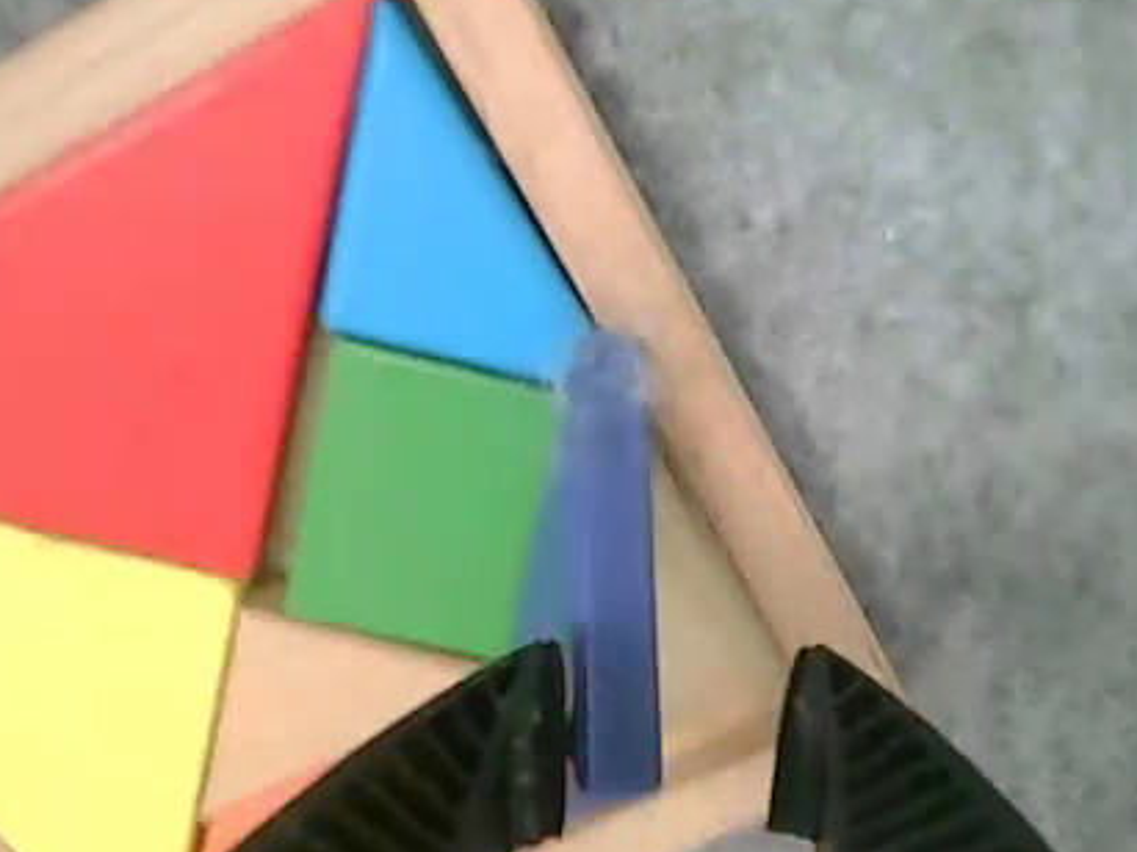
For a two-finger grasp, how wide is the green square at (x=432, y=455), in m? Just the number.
0.026
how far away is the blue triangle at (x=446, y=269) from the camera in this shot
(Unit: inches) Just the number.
5.3
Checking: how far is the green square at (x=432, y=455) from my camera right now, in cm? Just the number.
14.3
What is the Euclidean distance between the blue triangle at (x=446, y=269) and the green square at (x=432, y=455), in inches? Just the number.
0.8
